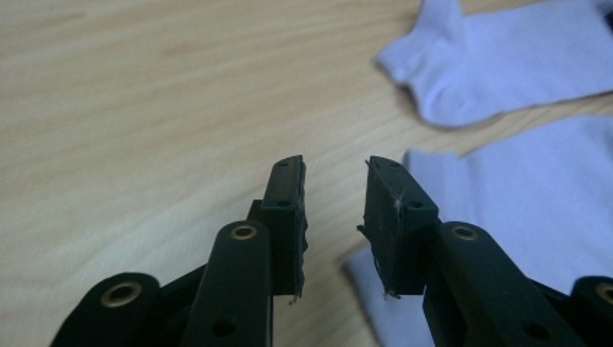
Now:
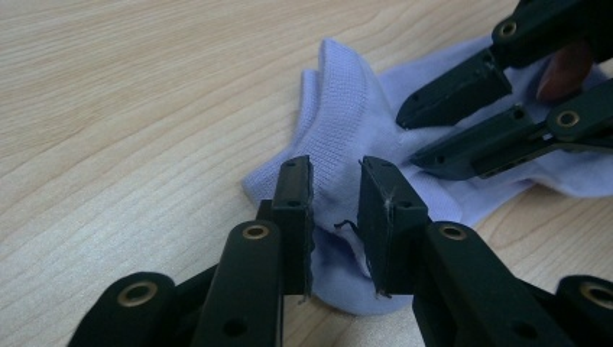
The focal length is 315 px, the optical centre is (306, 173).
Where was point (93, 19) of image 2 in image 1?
[200, 80]
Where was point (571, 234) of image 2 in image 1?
out of view
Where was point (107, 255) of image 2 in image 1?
hidden
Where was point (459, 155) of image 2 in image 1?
moved
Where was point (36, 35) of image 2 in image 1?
[153, 94]
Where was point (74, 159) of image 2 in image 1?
[185, 222]
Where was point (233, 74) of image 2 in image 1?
[328, 144]
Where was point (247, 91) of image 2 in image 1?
[342, 163]
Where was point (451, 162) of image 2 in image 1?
moved
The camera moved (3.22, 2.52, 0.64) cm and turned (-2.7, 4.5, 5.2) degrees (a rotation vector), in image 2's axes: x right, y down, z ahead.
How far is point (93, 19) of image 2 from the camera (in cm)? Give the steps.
Match in image 1: (200, 80)
Lens distortion: small
With the camera's turn undone = (200, 80) rotated by (2.7, -4.5, -5.2) degrees = (161, 72)
Shift in x = 161 - 93 = 68 px
Pixels from centre = 161 - 306 = -145 px
Depth = (focal length · move right - pixels from centre · move ahead) / shift = (315 · 3.22 - (-145) · 0.64) / 68 = (1014.3 - (-92.8)) / 68 = 1107.1 / 68 = 16.3 cm
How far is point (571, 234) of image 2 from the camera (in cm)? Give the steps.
Match in image 1: out of view, so can't triangulate
Depth by eye ≈ 13.0 cm
